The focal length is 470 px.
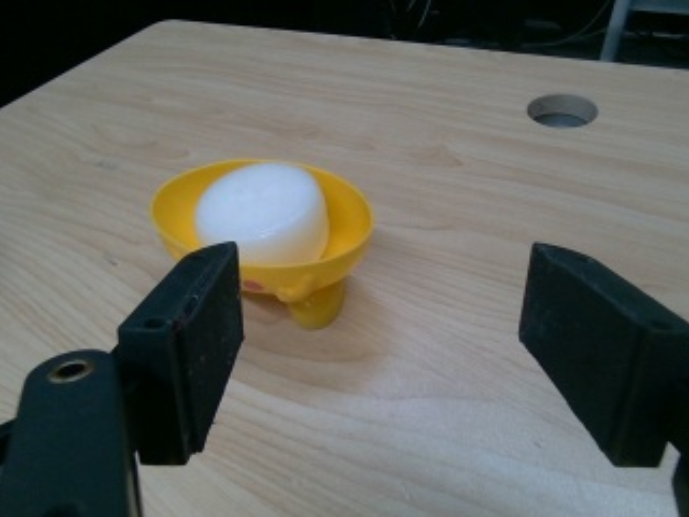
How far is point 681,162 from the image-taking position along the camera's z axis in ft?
0.97

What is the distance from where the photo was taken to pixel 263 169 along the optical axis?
242 mm

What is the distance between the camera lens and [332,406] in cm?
21.6

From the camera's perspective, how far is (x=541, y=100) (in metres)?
0.37

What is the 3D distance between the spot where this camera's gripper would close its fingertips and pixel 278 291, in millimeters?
114

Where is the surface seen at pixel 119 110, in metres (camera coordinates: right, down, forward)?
(-0.226, -0.148, 0.467)

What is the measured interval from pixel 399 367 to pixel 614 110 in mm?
265

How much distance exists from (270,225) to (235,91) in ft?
0.95

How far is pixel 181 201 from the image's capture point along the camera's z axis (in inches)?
10.37

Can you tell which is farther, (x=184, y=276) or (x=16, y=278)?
(x=16, y=278)

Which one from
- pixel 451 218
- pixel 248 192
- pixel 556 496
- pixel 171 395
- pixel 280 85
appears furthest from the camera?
pixel 280 85

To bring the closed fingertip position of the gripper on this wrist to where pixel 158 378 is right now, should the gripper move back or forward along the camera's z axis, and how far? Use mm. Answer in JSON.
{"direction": "back", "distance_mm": 44}

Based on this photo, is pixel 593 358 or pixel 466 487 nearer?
pixel 593 358

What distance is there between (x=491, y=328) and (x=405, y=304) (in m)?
0.04

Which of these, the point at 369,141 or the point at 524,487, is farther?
the point at 369,141

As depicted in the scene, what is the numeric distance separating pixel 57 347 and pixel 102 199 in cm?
14.1

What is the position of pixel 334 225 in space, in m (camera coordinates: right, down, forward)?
(-0.005, -0.018, 0.246)

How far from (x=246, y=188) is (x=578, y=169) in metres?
0.21

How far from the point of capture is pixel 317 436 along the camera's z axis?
208 millimetres

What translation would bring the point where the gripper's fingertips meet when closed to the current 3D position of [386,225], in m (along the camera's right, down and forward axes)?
(0.018, -0.027, 0.182)

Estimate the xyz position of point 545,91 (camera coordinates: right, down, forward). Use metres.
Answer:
(0.162, -0.135, 0.376)

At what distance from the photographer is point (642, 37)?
5.665 ft

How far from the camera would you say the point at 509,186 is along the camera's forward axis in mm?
302

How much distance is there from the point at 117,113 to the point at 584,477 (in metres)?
0.48

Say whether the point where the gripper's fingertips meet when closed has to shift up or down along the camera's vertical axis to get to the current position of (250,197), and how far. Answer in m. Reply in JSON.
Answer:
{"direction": "up", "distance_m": 0.036}

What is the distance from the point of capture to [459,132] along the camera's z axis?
1.157 feet

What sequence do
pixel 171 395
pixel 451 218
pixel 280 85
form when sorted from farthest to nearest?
pixel 280 85, pixel 451 218, pixel 171 395
